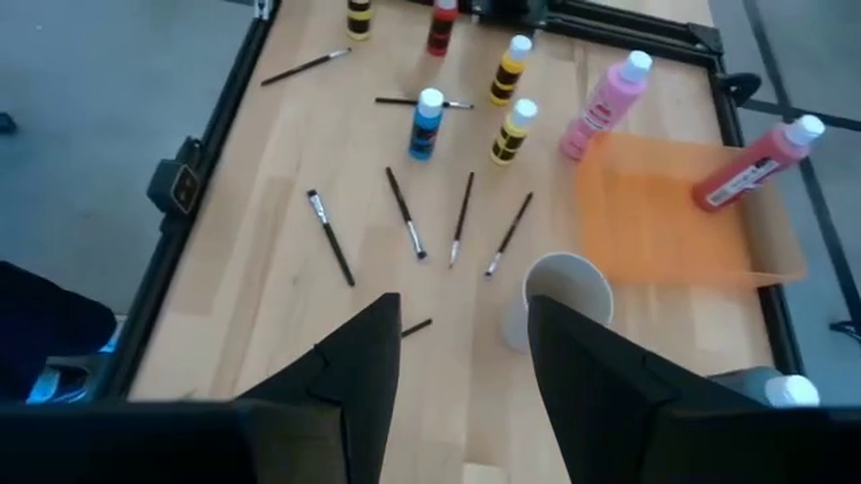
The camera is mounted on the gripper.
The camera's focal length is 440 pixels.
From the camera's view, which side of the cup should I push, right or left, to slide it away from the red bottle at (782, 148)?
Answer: right
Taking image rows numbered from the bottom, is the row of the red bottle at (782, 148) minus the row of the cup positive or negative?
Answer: positive
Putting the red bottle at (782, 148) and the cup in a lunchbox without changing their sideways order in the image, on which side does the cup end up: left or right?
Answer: left
